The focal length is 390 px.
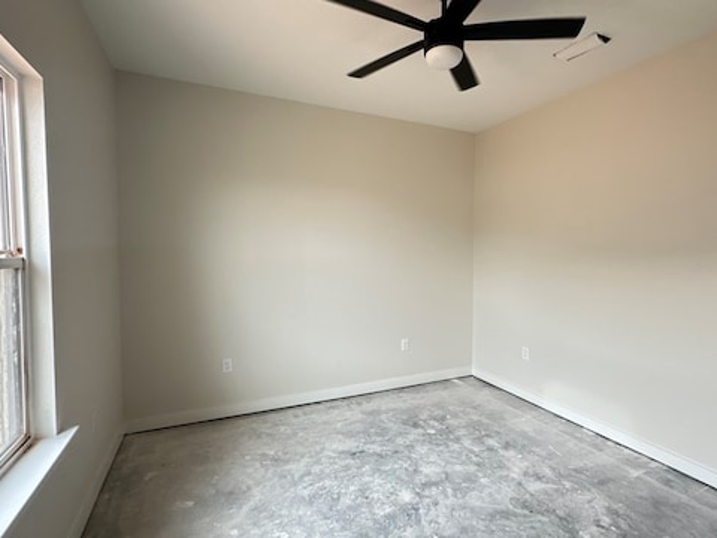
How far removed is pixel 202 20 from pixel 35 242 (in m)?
1.48

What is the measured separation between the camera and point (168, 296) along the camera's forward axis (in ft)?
10.2

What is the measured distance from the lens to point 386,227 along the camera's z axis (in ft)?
12.3

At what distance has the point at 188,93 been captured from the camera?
121 inches

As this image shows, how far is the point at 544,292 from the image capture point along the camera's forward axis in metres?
3.28

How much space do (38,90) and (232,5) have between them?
1.01 metres

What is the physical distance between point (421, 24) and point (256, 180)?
1.96 metres

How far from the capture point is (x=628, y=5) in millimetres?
1885

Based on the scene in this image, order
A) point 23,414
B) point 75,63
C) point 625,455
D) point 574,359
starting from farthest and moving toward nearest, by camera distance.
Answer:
point 574,359, point 625,455, point 75,63, point 23,414

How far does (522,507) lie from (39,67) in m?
3.00

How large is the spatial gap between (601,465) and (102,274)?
3.36 m

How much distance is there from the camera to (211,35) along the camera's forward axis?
2.40 meters

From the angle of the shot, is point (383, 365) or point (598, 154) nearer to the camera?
point (598, 154)

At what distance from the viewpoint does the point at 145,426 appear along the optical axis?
3071 mm

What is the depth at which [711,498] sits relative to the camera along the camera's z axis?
2009 millimetres

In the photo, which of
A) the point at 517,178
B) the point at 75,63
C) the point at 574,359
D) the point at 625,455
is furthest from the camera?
the point at 517,178

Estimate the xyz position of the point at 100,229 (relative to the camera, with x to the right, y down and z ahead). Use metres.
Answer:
(-1.54, -0.24, 2.47)

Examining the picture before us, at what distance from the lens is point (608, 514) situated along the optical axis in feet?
6.28

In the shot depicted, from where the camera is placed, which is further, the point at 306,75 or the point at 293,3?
the point at 306,75

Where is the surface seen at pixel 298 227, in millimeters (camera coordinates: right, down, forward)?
(-509, -360, 3430)

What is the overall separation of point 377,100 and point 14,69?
2.36 m

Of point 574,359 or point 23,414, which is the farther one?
point 574,359

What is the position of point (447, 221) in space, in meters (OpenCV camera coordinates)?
(0.96, -0.50, 4.03)
